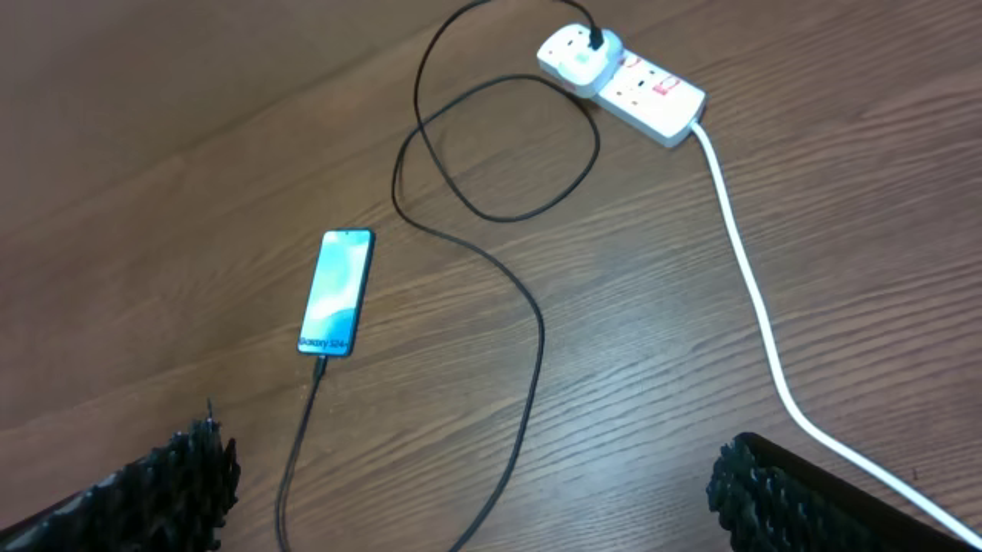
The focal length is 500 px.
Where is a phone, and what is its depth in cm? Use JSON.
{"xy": [329, 327], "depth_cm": 59.3}
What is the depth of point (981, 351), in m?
0.384
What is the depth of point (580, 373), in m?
0.483
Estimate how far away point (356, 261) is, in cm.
61.0
